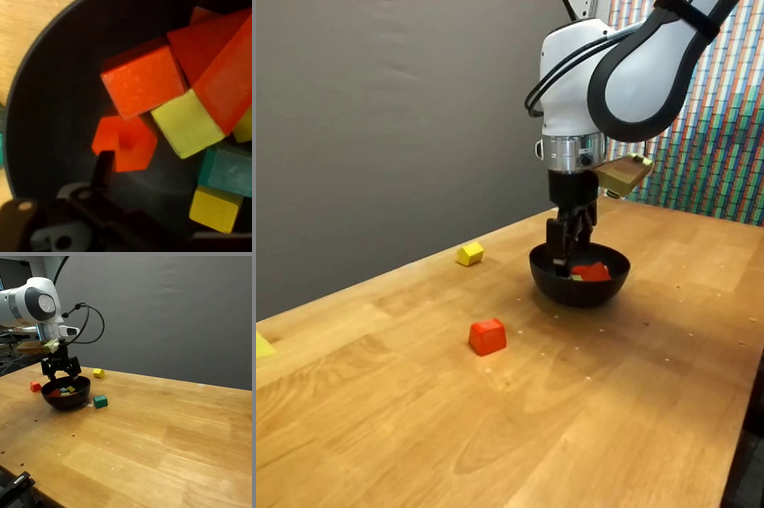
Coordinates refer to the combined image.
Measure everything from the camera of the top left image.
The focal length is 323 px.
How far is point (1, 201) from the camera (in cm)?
24.0
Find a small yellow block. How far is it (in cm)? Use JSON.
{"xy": [216, 209], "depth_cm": 19.4}
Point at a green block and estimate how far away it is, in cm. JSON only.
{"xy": [235, 170], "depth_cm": 18.6}
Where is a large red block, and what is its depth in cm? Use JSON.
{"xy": [235, 76], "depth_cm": 15.1}
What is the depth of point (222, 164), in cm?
18.6
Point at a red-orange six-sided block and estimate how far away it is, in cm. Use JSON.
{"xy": [133, 147], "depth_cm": 18.8}
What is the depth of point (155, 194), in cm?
22.1
